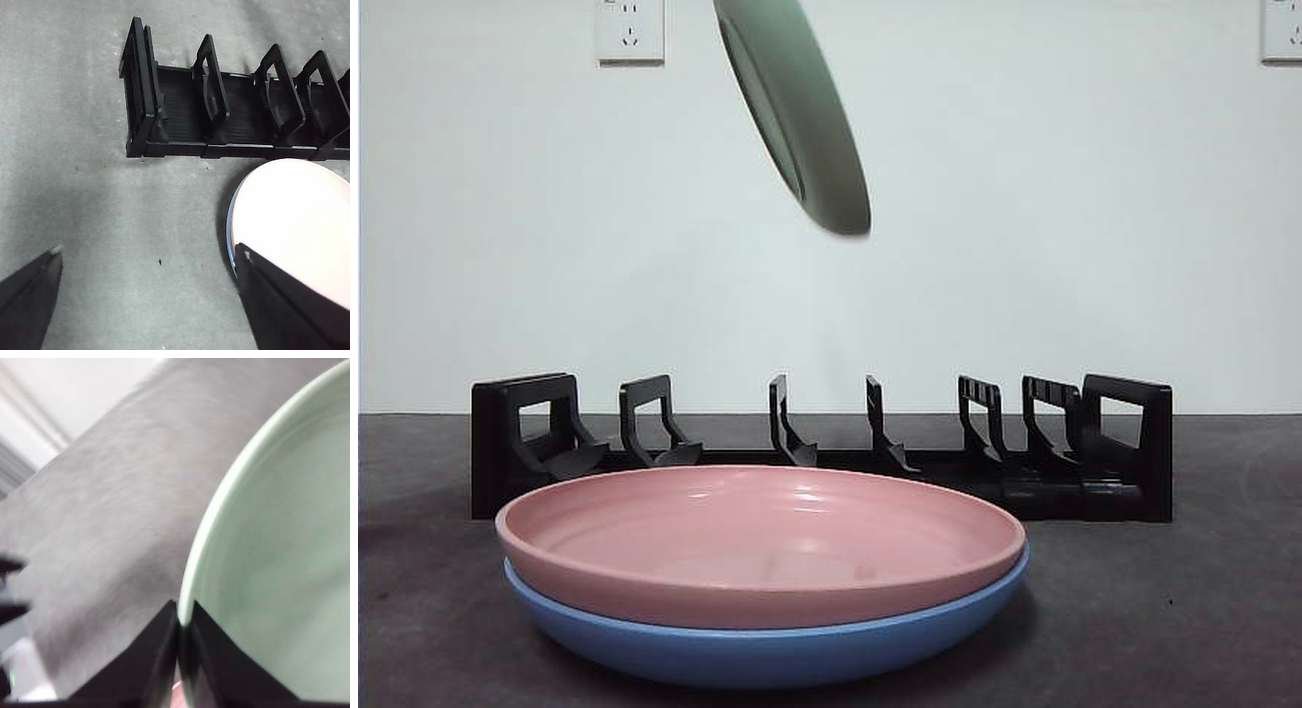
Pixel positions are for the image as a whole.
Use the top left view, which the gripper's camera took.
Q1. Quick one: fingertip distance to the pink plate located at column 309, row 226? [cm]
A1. 31

